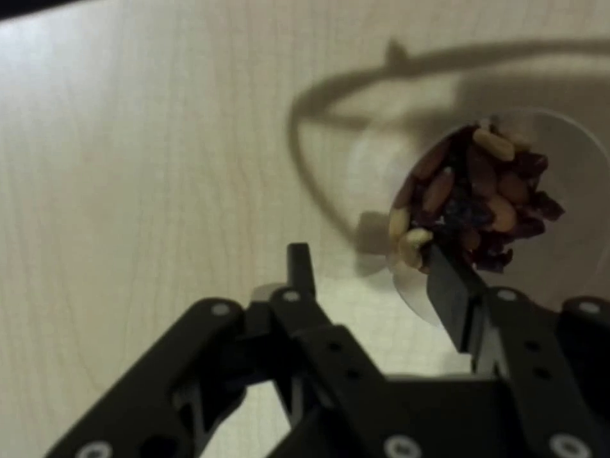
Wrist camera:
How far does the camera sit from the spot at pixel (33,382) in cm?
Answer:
The depth is 26.1 centimetres.
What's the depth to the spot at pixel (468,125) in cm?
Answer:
Somewhere near 23.1 centimetres.
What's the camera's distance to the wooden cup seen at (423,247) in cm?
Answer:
I'd need a view that shows the wooden cup, and this one doesn't.
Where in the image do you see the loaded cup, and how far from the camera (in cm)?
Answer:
(585,197), 25.1 centimetres
